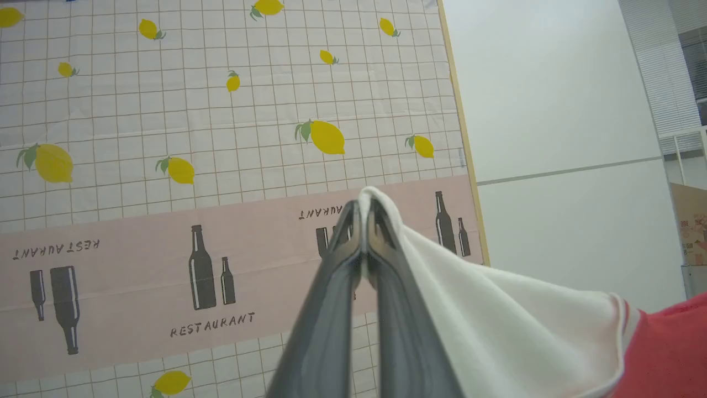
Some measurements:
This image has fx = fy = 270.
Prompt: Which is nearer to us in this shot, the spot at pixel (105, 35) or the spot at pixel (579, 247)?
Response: the spot at pixel (105, 35)

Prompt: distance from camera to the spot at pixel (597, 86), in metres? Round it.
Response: 1.04 m

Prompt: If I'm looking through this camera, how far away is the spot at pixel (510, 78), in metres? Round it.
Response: 0.87 m

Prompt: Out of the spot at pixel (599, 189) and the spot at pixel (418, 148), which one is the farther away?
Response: the spot at pixel (599, 189)

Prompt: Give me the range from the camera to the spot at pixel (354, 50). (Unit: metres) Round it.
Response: 0.73 m

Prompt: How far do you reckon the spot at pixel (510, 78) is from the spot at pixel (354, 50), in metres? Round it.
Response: 0.53 m

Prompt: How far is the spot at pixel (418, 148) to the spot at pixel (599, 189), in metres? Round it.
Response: 0.83 m

